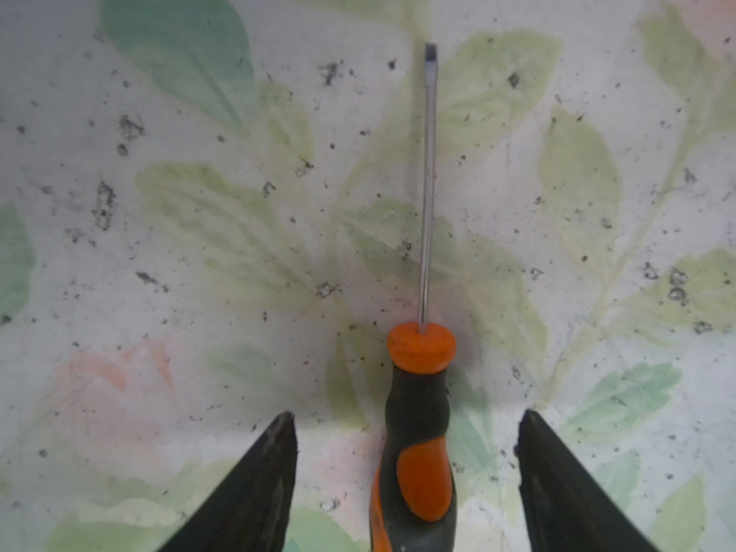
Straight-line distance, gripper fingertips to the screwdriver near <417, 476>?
0.012 meters
